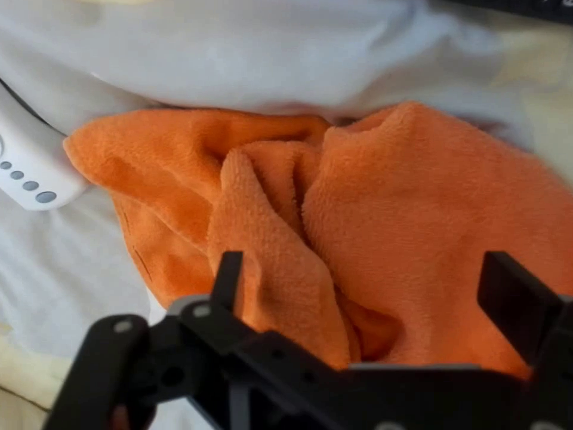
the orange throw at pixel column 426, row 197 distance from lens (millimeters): 215
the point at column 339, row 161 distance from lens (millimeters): 199
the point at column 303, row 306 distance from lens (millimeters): 158
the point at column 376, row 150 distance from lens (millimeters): 202
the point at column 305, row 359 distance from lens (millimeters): 89
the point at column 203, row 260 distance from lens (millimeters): 323
